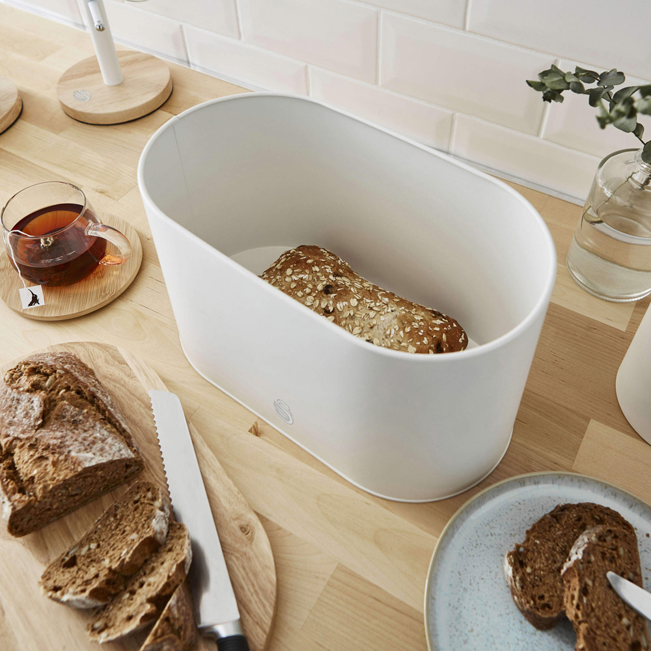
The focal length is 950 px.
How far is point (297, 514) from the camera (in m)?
0.78
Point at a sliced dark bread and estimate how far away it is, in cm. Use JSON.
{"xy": [551, 558], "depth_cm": 70.8}
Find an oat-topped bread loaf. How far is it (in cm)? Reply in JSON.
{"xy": [362, 304], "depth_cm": 83.6}
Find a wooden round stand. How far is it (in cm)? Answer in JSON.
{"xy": [119, 97], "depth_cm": 112.6}
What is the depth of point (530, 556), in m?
0.71
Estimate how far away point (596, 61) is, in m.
0.85
